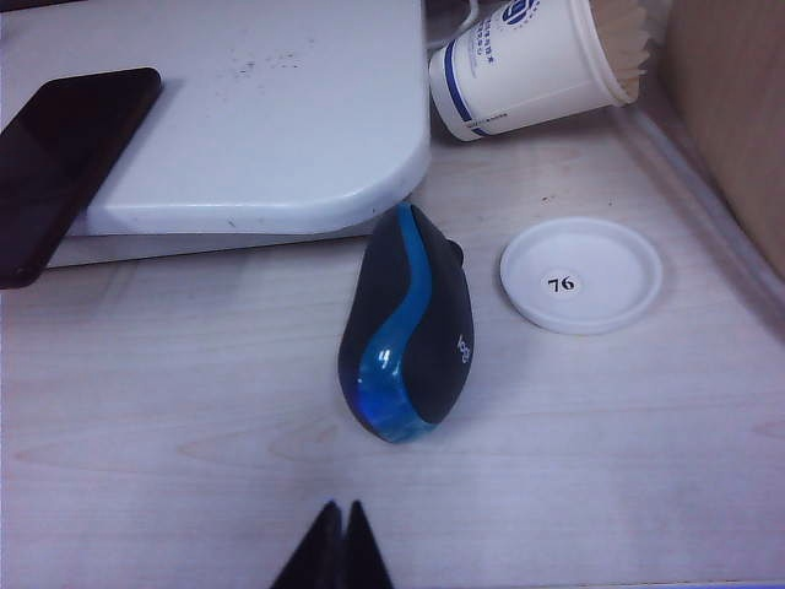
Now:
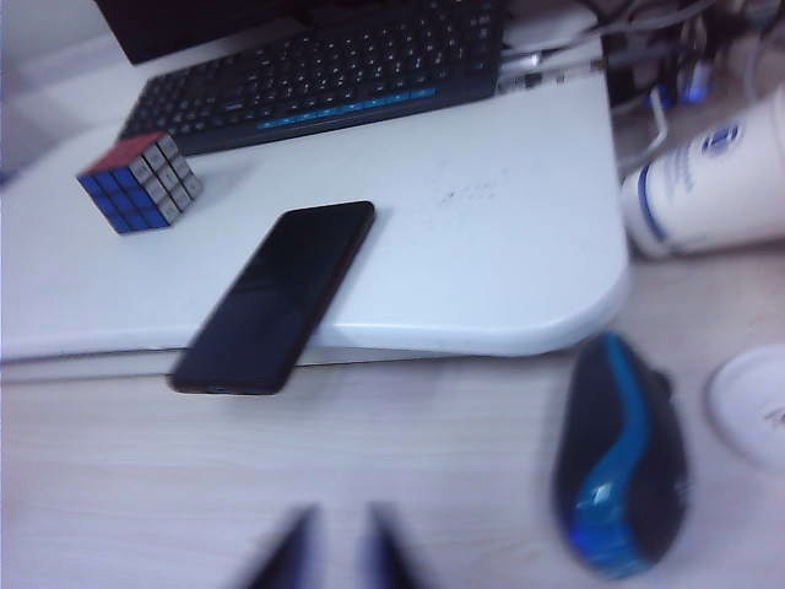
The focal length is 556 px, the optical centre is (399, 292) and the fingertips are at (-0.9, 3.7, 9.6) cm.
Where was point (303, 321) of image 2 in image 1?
[64, 203]
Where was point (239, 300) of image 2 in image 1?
out of view
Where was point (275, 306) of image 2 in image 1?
[31, 189]
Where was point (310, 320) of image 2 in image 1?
[75, 203]
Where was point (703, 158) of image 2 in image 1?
[503, 27]
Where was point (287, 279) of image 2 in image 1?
[48, 158]
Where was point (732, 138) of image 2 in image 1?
[530, 4]
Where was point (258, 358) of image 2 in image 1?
[6, 248]
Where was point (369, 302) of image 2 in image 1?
[150, 181]
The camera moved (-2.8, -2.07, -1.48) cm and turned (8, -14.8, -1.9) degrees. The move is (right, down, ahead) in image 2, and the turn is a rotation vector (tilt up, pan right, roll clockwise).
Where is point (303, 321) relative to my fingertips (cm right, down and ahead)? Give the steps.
Match in image 1: (64, 203)
Lens distortion: small
Corrected for the turn = (64, 203) rotated by (-8, 14.8, 1.9) degrees = (241, 279)
Disparity in x = 241 − 303 = -62 px
Pixels from centre = 241 − 399 = -158 px
Depth = (focal length × move right − pixels from centre × move ahead) / disparity = (556 × (-2.8) − (-158) × (-1.48)) / (-62) = (-1556.8 − 233.84) / (-62) = -1790.64 / (-62) = 28.9 cm
Right of the camera = (x − centre x) × depth / focal length = (303 − 399) × 28.9 / 556 = -5.0 cm
Down from the camera = (y − centre y) × depth / focal length = (321 − 292) × 28.9 / 556 = 1.5 cm
Offset = (right, down, depth) − fingertips = (-5.0, 1.5, 28.9) − (-0.9, 3.7, 9.6) = (-4.1, -2.2, 19.3) cm
Between the fingers? no
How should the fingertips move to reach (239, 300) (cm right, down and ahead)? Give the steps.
Match in image 1: out of view, so can't triangulate
Depth by eye ≈ 32.5 cm
Right of the camera = (x − centre x) × depth / focal length = (239 − 399) × 32.5 / 556 = -9.4 cm
Down from the camera = (y − centre y) × depth / focal length = (300 − 292) × 32.5 / 556 = 0.5 cm
Offset = (right, down, depth) − fingertips = (-9.4, 0.5, 32.5) − (-0.9, 3.7, 9.6) = (-8.5, -3.2, 22.9) cm
Between the fingers? no
